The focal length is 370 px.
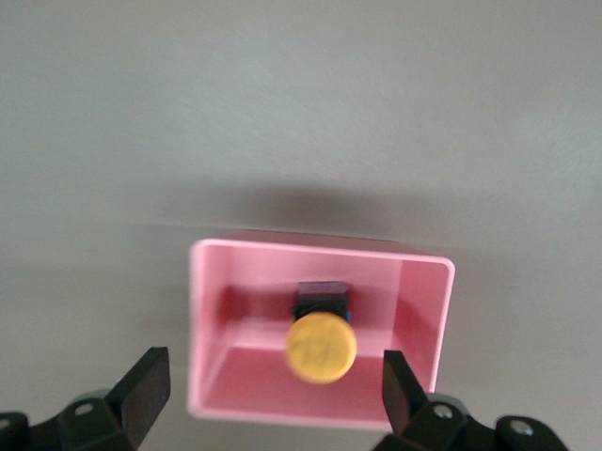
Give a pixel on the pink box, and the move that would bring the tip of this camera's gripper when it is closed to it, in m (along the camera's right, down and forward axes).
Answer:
[202,320], offset (-0.048, -0.005, 0.048)

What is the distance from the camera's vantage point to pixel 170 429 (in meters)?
0.293

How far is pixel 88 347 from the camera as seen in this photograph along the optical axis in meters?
0.279

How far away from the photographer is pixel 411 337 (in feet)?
0.817

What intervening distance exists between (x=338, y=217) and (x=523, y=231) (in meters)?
0.139

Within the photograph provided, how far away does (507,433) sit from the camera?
0.308 feet

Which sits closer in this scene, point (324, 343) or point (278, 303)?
point (324, 343)

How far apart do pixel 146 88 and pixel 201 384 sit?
19.8 cm

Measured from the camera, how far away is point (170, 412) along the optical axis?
0.952ft

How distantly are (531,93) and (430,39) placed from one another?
0.081 m

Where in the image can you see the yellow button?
(322,347)

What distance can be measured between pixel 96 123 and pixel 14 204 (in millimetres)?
85

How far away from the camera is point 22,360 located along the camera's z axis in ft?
0.918

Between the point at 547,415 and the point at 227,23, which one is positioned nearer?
the point at 227,23

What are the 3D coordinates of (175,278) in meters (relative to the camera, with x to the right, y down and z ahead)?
(-0.095, 0.039, 0.271)

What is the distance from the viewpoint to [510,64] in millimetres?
248

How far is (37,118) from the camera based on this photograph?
0.249 meters

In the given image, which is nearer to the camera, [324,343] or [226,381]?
[324,343]

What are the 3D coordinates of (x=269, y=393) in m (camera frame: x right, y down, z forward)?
(-0.022, 0.110, 0.239)
